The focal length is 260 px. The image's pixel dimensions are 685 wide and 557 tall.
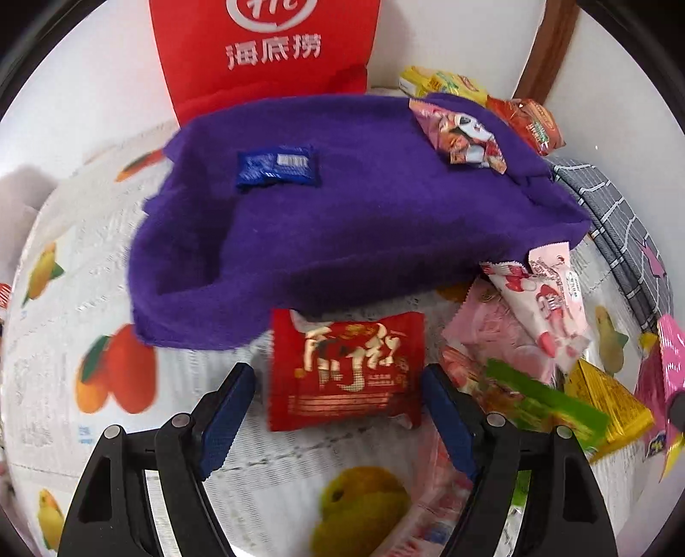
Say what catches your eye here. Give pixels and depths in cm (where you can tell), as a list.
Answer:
- panda-print packet (460, 137): 16.6 cm
- red snack packet (345, 372): 10.6 cm
- small blue packet (276, 168): 16.3 cm
- green packet (543, 403): 7.5 cm
- fruit-print tabletop (107, 300)
- purple towel (342, 223): 16.1 cm

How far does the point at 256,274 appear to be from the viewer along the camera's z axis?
10.2cm

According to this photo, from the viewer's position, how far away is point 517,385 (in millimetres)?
91

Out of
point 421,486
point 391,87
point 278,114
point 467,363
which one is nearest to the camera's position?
point 421,486

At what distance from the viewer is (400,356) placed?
10.9 cm

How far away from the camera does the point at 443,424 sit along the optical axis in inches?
3.29

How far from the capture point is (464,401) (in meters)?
0.081

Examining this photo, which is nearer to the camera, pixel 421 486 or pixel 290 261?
pixel 421 486

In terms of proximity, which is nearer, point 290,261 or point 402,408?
point 402,408

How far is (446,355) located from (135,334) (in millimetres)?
171

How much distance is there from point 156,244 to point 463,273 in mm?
160

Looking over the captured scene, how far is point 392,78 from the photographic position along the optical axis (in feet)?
1.068

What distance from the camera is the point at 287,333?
0.356ft

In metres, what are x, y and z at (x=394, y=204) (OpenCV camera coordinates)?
(0.039, -0.065, 0.173)

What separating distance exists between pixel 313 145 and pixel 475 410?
0.223 metres

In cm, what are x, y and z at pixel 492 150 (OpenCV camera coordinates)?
(13.9, -13.3, 18.0)

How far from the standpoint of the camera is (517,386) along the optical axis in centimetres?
9.1

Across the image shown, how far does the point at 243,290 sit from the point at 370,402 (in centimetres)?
7.0
